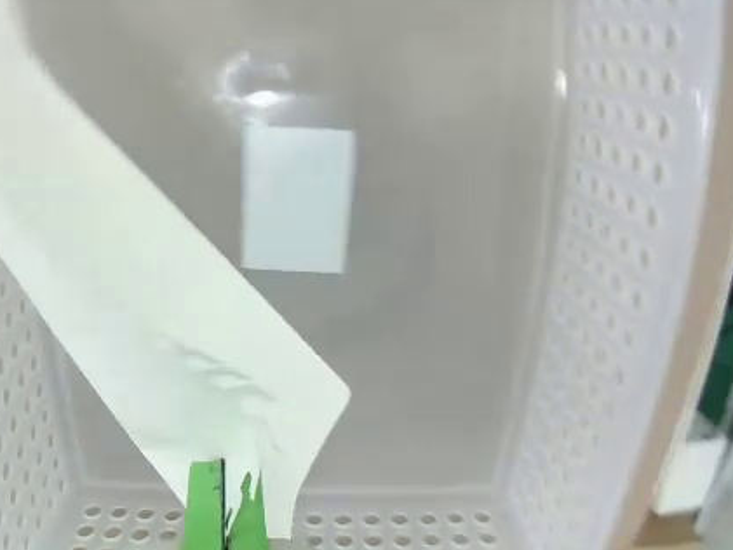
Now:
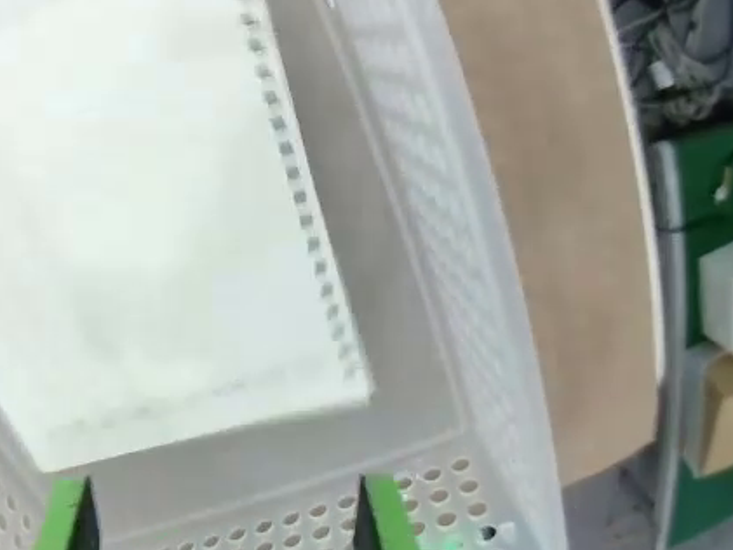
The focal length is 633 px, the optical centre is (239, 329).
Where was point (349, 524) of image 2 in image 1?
[372, 541]
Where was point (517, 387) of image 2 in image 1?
[614, 463]
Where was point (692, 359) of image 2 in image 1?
hidden
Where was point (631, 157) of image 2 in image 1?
[715, 309]
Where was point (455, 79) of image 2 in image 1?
[695, 207]
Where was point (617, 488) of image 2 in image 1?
out of view
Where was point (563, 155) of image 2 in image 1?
hidden
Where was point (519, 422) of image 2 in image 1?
[594, 493]
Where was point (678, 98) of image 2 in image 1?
hidden
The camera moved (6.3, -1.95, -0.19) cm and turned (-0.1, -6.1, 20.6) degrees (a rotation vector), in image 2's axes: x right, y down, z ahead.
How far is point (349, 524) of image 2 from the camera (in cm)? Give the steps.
Match in image 1: (372, 541)
Lens distortion: too large to triangulate
Estimated depth: about 23.8 cm
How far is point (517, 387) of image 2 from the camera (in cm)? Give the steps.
Match in image 1: (614, 463)
Lens distortion: too large to triangulate
Estimated depth: about 15.0 cm
